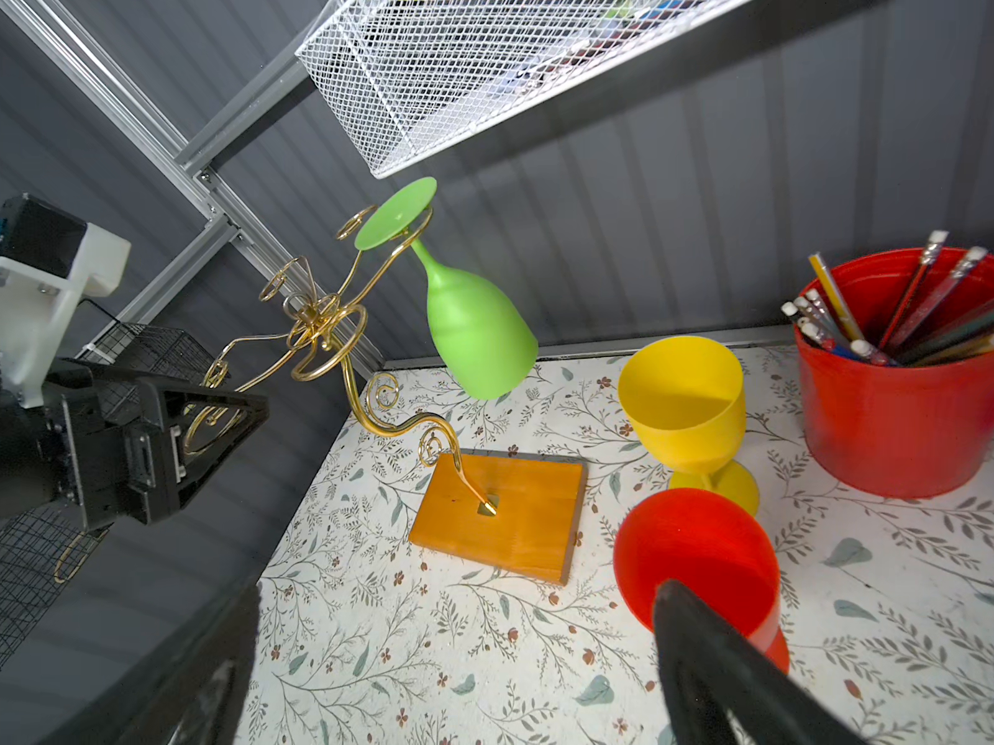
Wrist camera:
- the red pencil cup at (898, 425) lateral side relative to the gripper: Right
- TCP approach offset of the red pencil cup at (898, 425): 16.3 cm
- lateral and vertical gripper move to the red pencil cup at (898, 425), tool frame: 29.4 cm to the right, then 7.0 cm down
